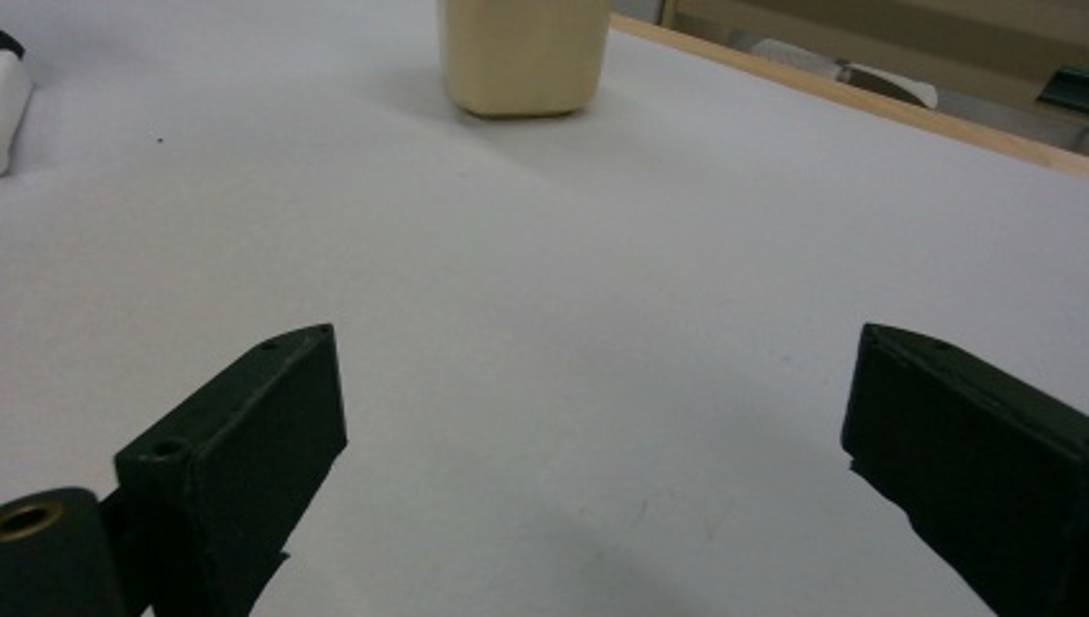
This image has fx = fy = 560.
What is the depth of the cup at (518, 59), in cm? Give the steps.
Real size ≈ 8.1 cm
Opposite edges: (443, 59), (602, 59)
Size in pixels = 602 - 443 = 159 px
Distance = focal length · real size / size in pixels = 560 · 8.1 / 159 = 28.5 cm
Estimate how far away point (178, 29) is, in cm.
35.5
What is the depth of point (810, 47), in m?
1.234
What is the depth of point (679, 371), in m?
0.187
